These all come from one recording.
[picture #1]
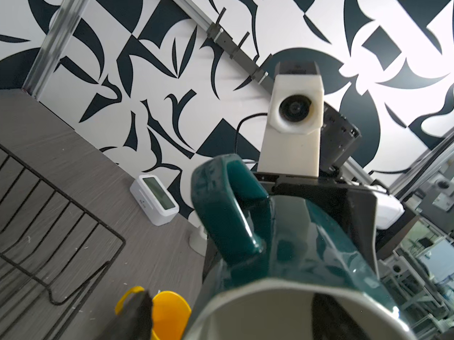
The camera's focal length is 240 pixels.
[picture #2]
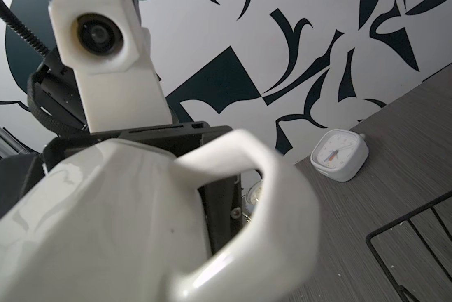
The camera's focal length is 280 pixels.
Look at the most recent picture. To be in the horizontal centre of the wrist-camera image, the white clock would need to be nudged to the left.
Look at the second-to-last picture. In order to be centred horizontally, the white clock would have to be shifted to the right.
